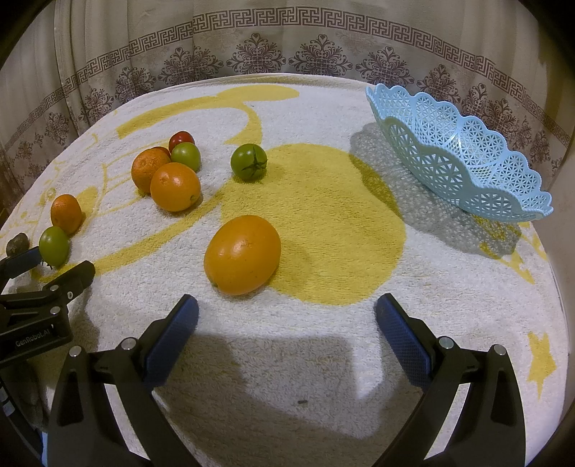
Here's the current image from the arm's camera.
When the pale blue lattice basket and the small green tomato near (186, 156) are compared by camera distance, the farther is the small green tomato.
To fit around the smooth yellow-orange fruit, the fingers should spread 3.5 cm.
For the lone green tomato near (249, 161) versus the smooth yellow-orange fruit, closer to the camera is the smooth yellow-orange fruit.
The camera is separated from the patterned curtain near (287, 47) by 36.7 cm.
